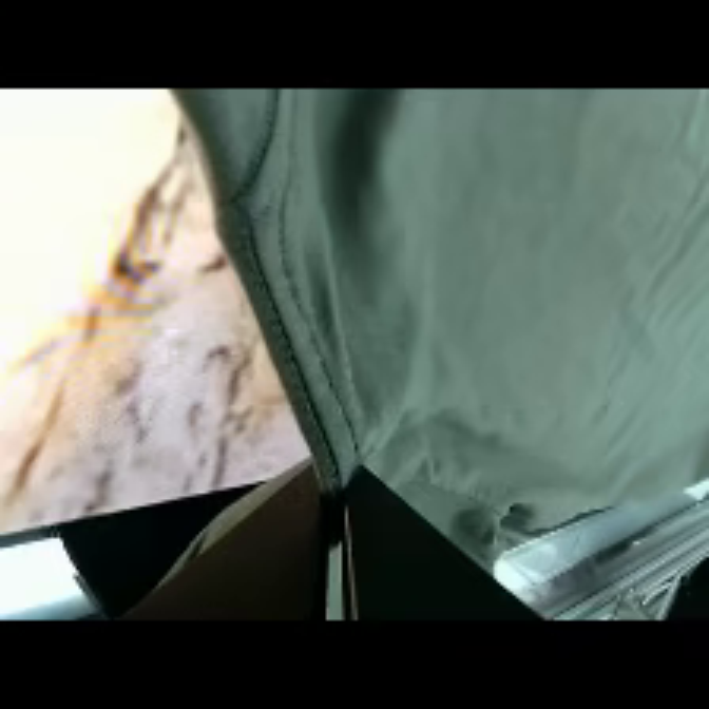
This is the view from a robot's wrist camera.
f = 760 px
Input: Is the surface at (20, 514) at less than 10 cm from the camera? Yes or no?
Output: no
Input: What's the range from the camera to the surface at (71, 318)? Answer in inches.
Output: ~9.2 in
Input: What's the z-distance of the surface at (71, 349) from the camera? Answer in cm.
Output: ~24.0 cm
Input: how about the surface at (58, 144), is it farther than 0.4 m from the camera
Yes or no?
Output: no
